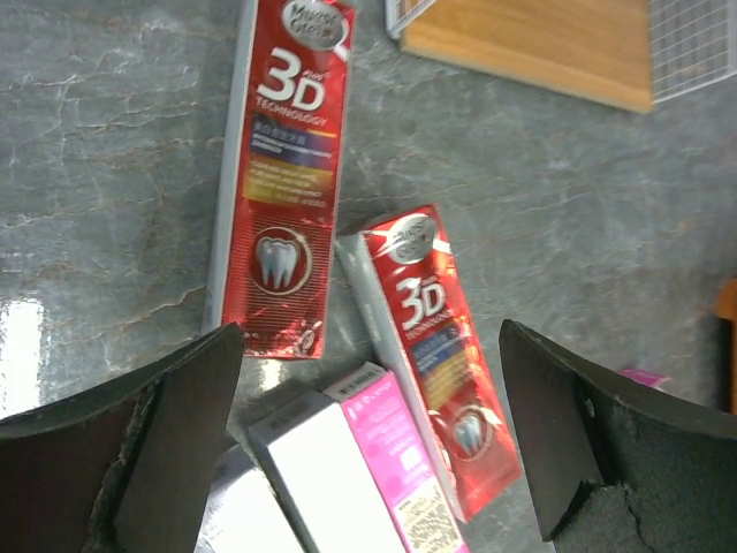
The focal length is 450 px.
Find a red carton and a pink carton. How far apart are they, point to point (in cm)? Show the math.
Red carton: at (397, 259), depth ≈ 26.3 cm
Pink carton: at (370, 398), depth ≈ 26.0 cm
Offset across the image ≈ 8.1 cm
Depth offset = 26.3 − 26.0 = 0.3 cm
Total distance = √(offset across the image² + depth offset²) = √(8.1² + 0.3²) = 8.1 cm
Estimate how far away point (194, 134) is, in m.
0.245
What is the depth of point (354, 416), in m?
0.255
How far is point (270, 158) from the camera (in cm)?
22.8
